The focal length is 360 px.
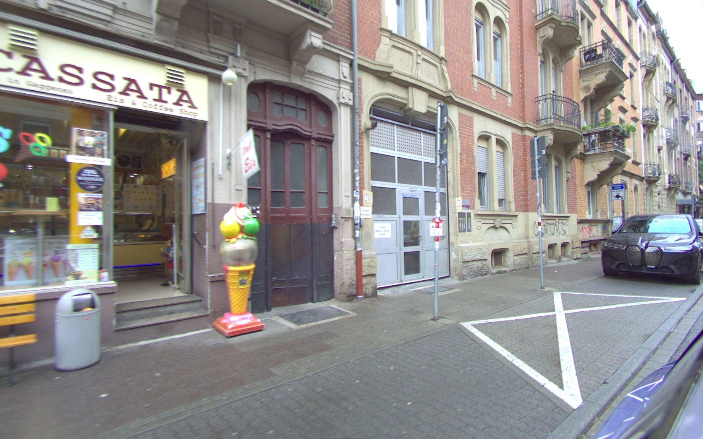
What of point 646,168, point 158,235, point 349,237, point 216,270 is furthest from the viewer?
point 646,168

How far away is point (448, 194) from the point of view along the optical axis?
9280 mm

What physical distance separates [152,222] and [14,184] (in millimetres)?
2759

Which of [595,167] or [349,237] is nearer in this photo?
[349,237]

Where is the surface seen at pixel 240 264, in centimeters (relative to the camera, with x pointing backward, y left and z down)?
(-489, 143, 64)

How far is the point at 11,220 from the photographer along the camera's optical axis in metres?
7.78

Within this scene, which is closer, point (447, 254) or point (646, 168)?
point (447, 254)

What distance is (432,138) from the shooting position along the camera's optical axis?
895 cm

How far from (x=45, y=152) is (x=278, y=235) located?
3236 mm

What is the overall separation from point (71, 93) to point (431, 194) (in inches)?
285

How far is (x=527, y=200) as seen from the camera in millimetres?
11657

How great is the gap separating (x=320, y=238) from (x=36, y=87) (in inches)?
168

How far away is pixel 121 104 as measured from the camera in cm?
442

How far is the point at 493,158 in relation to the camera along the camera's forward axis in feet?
34.4

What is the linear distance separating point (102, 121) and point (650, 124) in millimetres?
30470

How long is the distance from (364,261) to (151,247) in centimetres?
420

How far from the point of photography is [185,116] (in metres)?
4.90

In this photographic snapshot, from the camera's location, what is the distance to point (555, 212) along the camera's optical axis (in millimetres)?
12597

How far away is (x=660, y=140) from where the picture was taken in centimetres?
2754

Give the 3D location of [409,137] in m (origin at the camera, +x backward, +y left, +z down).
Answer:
(-8.36, -1.44, -1.73)

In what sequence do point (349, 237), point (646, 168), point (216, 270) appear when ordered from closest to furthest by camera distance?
point (216, 270)
point (349, 237)
point (646, 168)

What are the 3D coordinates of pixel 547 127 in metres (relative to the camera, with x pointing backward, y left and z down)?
(-11.85, -6.55, -2.75)
